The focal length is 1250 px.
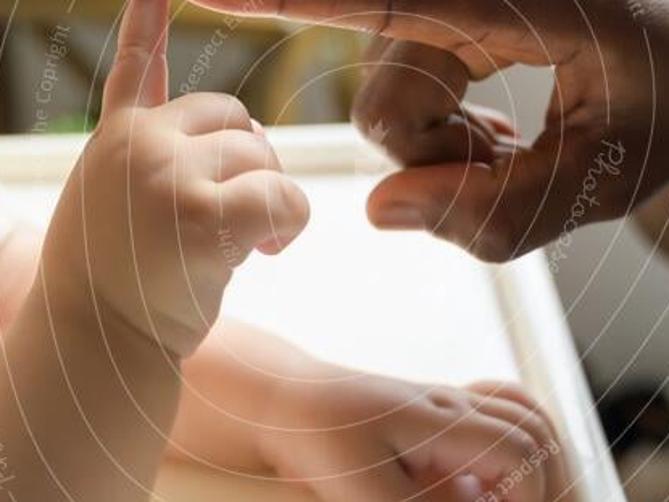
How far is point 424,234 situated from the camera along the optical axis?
0.35 m

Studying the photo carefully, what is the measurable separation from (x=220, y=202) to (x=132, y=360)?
0.04 meters

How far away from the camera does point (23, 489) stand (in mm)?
303

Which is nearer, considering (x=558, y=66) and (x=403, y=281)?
(x=558, y=66)

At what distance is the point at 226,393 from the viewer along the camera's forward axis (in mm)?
337

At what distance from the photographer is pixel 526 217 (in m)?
0.33

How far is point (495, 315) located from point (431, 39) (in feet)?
0.33

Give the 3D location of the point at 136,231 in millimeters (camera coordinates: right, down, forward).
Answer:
(-45, -4, 286)

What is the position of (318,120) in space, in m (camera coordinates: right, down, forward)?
(0.00, -0.04, 0.35)

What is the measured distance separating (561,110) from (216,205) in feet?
0.31

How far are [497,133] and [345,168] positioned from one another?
5 centimetres

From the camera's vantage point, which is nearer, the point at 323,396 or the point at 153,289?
the point at 153,289

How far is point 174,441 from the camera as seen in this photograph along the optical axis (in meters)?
0.33

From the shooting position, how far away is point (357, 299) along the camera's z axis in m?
0.38

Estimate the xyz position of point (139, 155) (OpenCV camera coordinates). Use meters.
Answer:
(-0.04, -0.02, 0.28)

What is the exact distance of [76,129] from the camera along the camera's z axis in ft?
1.13

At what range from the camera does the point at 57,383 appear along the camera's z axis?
30 centimetres

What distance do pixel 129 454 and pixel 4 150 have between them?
0.38 feet

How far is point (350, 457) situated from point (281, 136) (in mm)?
88

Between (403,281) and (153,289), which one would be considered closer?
(153,289)

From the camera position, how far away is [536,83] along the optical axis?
315 millimetres
